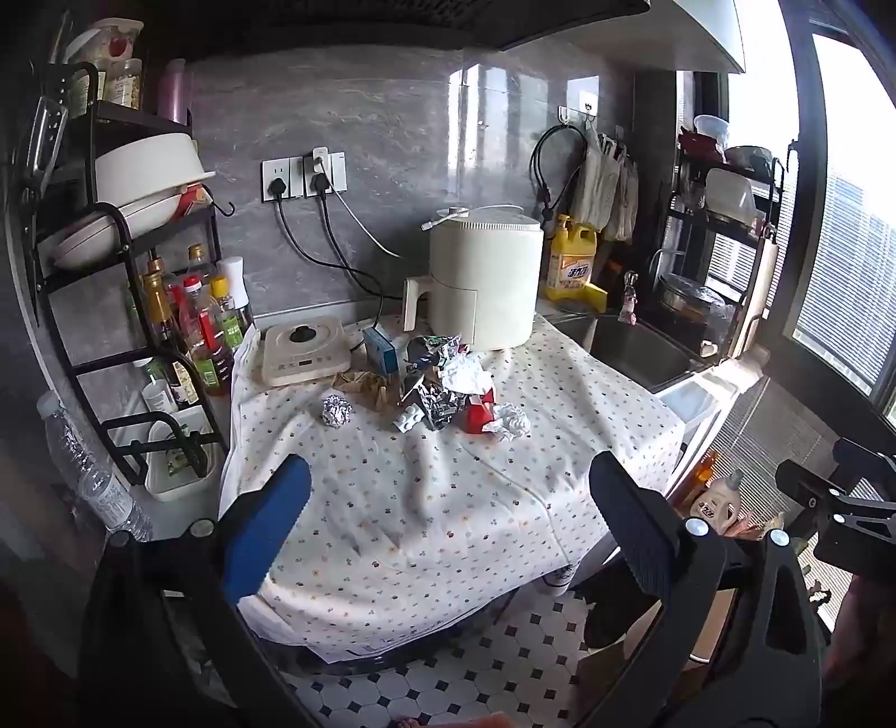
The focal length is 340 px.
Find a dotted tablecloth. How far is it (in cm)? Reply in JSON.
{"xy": [426, 504], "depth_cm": 37.2}
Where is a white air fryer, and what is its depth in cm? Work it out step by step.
Location: (485, 283)
Opposite edges: (429, 269), (538, 284)
Size in pixels = √((538 − 429)² + (284 − 269)²) = 110 px
True size ≈ 21.1 cm
Depth = focal length × true size / size in pixels = 340 × 21.1 / 110 = 65.2 cm
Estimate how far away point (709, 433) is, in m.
0.678
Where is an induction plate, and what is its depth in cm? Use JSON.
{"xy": [303, 350], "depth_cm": 61.8}
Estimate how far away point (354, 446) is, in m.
0.457
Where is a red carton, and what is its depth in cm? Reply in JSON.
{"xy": [479, 415], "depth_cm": 47.5}
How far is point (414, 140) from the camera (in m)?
0.633
